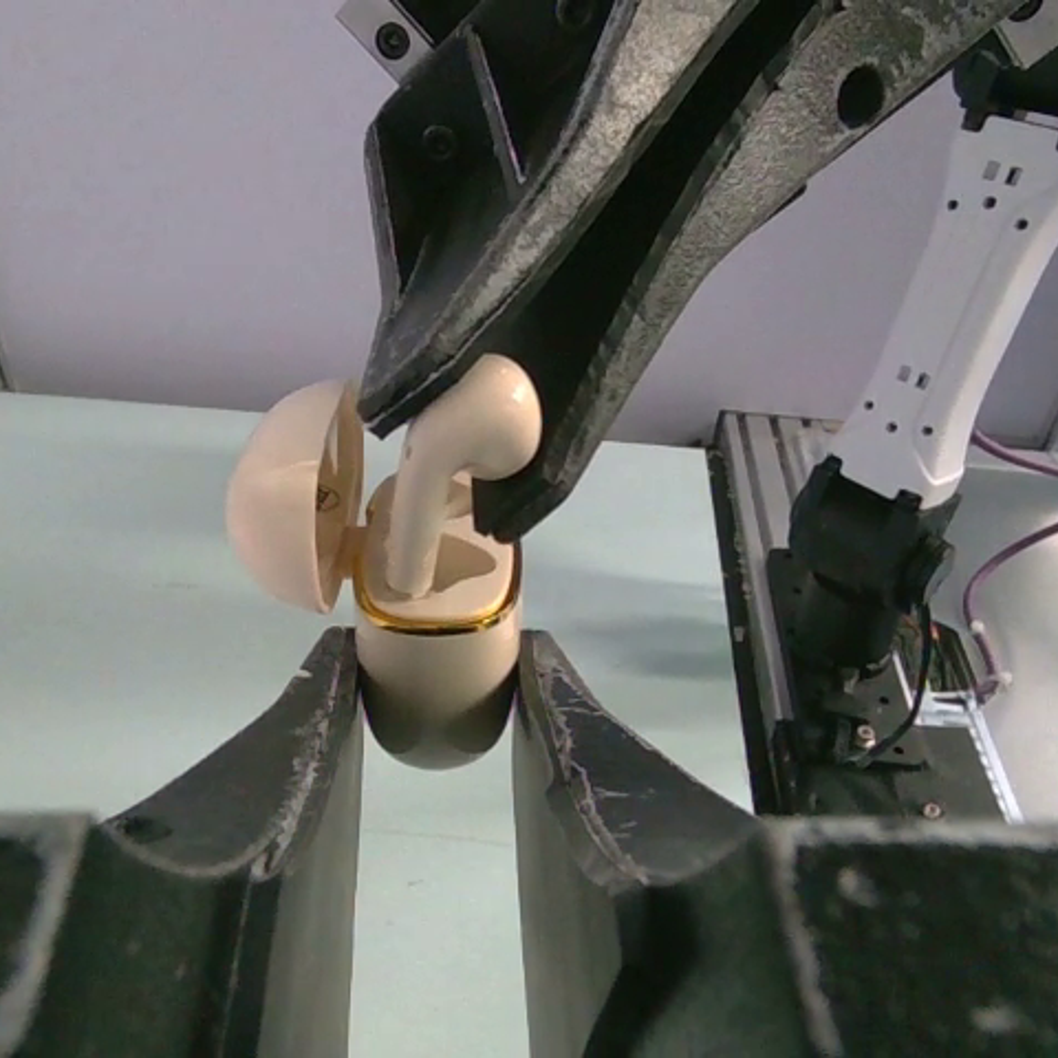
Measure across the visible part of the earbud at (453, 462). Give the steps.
Real size ≈ 2.8 cm
Edge pixels: (386, 548), (524, 373)
Size in the image = sqrt((524 - 386)^2 + (548 - 373)^2) = 223 px
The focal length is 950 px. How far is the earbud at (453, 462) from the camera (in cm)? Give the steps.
Distance = focal length * real size / size in the image = 950 * 2.8 / 223 = 11.9 cm
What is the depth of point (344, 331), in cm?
89.0
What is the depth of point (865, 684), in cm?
59.7
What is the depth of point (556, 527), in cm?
74.9
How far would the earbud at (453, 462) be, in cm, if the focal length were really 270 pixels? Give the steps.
Distance = focal length * real size / size in the image = 270 * 2.8 / 223 = 3.4 cm
